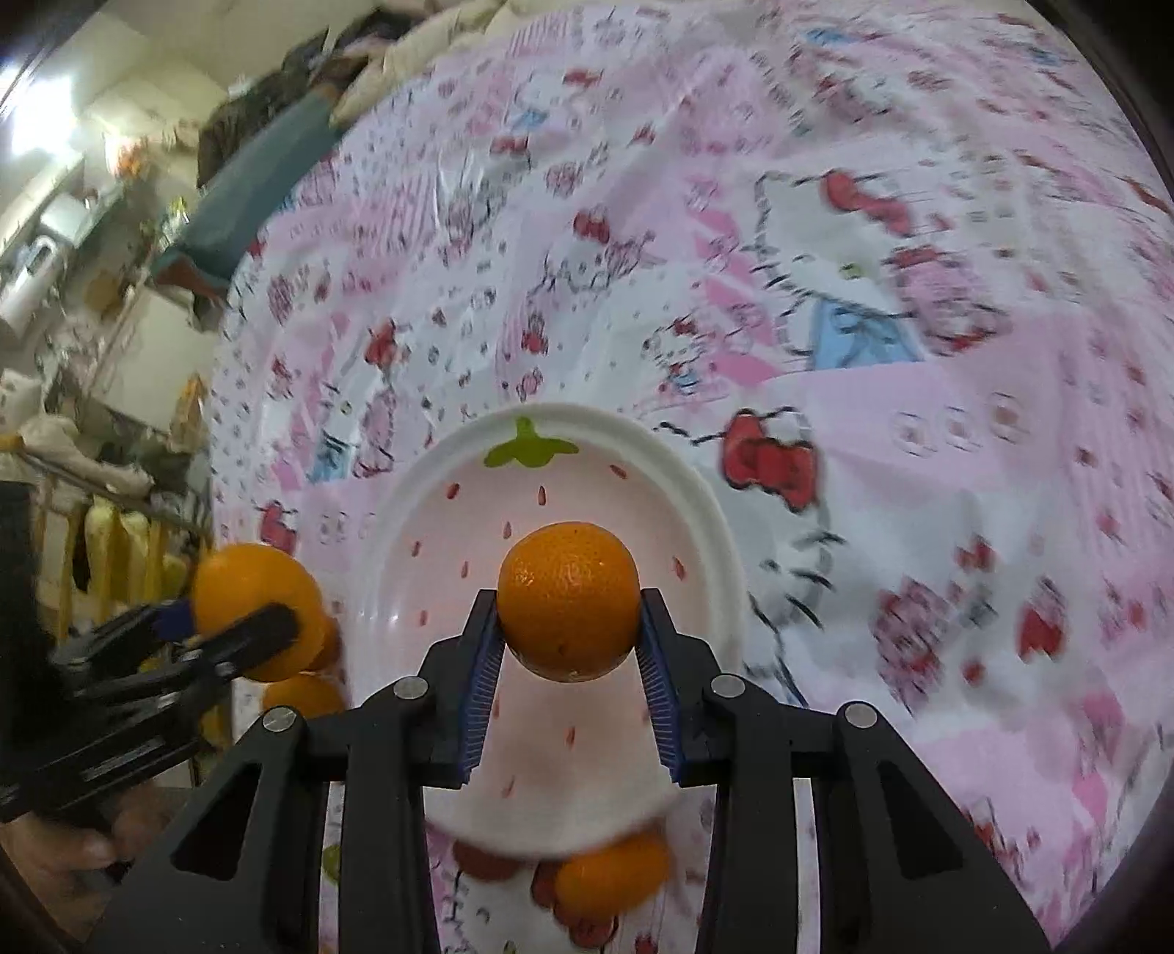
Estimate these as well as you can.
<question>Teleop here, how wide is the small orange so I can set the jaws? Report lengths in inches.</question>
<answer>1.4 inches.</answer>
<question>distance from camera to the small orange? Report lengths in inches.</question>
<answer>4.1 inches.</answer>
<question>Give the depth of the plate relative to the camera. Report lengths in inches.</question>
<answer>6.2 inches.</answer>
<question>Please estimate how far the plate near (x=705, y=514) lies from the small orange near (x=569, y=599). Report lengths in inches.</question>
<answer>2.9 inches.</answer>
